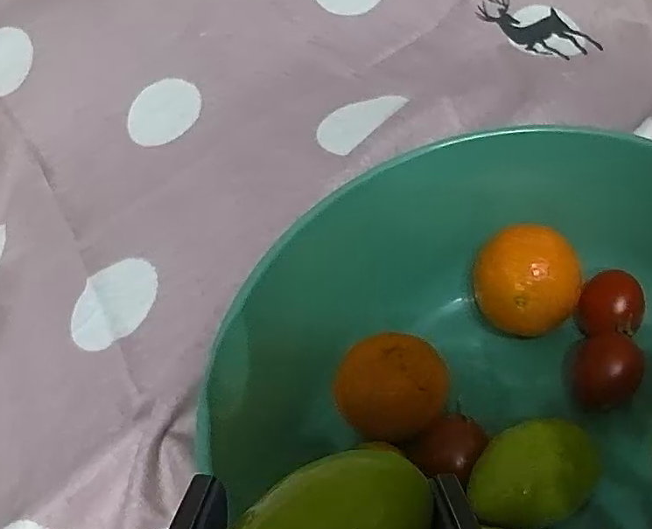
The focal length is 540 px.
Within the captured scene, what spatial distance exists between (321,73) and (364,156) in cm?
15.4

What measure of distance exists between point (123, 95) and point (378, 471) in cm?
43.8

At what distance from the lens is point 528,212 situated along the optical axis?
214 millimetres

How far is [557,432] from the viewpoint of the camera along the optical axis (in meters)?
0.16

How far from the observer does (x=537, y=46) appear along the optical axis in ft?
1.31

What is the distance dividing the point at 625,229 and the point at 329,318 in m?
0.13

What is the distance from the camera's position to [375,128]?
32.9 cm

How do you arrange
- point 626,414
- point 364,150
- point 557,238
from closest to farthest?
point 626,414, point 557,238, point 364,150

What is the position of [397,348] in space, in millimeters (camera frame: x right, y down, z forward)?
(27, 31, 197)

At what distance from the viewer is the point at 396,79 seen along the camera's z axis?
39.8 centimetres

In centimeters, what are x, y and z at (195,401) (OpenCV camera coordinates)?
(-5.4, 5.6, 21.2)

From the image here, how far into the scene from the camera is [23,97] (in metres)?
0.43

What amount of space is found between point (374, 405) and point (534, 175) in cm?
11.2

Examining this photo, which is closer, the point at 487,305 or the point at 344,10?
the point at 487,305

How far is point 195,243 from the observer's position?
33.2cm

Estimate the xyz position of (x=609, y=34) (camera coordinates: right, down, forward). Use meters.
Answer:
(0.243, -0.211, 0.396)

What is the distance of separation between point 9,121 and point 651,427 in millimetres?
523

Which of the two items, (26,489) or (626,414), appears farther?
(26,489)

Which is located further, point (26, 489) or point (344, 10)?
point (344, 10)

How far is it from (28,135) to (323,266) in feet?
1.22

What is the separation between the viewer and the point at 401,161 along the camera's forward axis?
0.677 ft

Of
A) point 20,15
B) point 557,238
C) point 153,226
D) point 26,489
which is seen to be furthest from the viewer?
point 20,15

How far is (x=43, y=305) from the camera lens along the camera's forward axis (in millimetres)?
339
